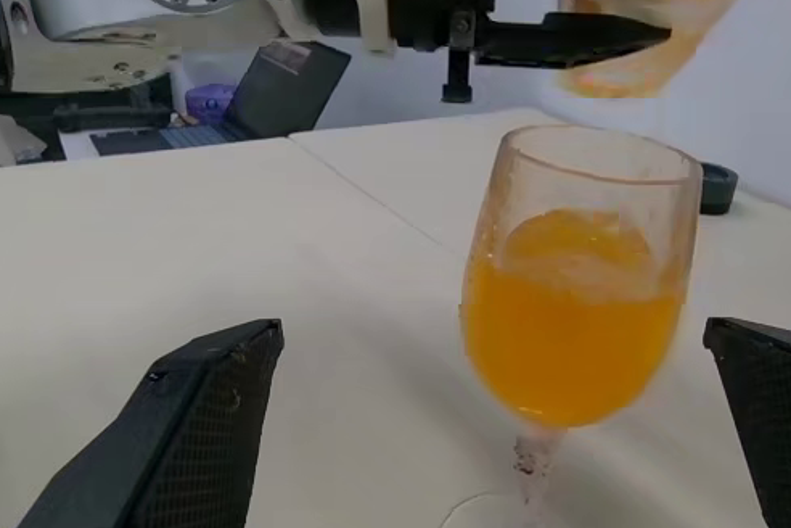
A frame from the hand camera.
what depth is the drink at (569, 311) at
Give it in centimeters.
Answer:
17.9 centimeters
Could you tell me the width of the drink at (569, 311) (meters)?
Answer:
0.064 meters
